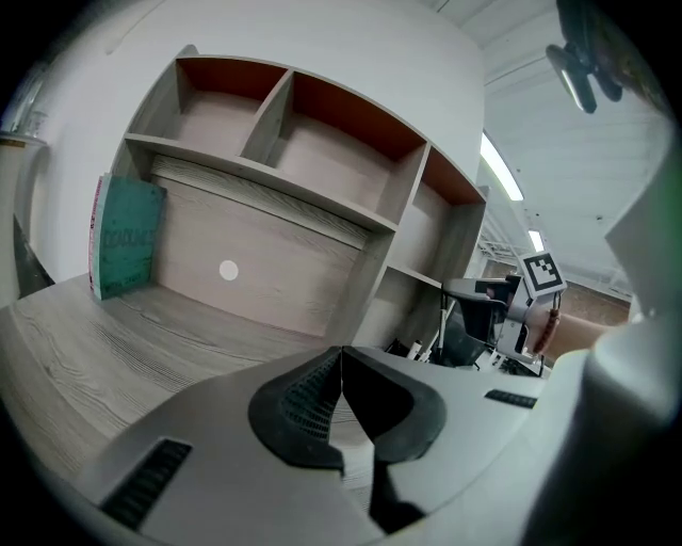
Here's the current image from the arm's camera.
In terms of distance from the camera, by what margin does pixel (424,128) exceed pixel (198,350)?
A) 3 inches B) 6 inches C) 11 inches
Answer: B) 6 inches
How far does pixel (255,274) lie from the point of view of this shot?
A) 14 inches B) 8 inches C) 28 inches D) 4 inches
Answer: A) 14 inches
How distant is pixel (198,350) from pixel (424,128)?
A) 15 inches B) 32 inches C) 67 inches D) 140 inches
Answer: B) 32 inches
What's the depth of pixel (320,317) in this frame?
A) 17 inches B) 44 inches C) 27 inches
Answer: A) 17 inches
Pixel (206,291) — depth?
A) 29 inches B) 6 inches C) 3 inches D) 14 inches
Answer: D) 14 inches
